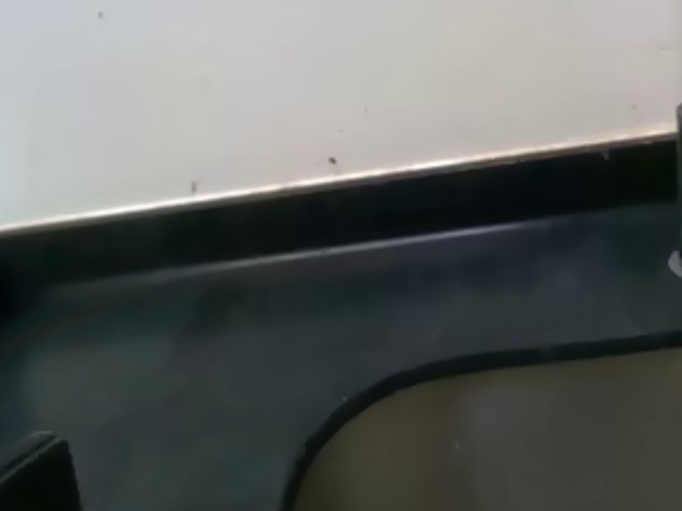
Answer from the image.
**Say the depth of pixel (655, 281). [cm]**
approximately 40.1 centimetres

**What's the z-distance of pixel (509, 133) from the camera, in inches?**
approximately 19.3 inches

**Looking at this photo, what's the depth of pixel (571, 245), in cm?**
approximately 45.9 centimetres

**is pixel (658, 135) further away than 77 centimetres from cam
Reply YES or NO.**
NO

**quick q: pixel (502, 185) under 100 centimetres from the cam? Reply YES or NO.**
YES

